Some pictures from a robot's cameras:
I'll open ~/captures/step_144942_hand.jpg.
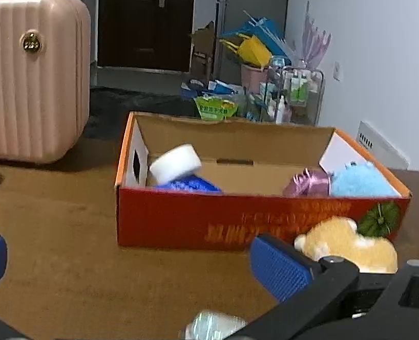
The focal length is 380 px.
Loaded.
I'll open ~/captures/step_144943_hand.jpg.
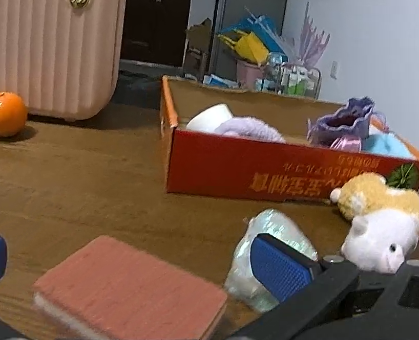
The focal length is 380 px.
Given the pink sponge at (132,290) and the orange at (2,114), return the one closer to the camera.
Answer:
pink sponge
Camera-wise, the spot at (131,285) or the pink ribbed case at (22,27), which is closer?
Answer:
spot at (131,285)
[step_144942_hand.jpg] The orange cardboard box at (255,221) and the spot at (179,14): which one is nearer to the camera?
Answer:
orange cardboard box at (255,221)
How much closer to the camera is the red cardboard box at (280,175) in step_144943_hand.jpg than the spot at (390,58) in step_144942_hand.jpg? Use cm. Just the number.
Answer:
90.5
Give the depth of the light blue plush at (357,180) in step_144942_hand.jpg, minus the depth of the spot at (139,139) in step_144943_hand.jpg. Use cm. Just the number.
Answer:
-7.7
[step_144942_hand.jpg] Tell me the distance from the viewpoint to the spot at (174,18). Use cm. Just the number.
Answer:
449.9
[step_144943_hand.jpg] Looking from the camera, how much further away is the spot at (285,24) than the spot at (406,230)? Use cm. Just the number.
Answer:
253.4
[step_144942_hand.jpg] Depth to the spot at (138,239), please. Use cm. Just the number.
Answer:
37.3
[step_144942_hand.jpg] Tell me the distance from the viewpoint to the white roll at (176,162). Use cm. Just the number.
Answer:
45.3
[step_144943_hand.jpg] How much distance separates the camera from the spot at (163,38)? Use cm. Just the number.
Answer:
463.7
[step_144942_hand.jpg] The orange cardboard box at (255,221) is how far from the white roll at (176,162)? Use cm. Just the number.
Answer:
12.9
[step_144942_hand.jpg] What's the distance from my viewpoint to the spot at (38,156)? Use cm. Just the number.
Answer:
48.1
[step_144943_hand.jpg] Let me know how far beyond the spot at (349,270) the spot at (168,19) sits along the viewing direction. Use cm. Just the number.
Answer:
443.3
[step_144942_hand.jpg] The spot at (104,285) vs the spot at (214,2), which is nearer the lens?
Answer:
spot at (104,285)
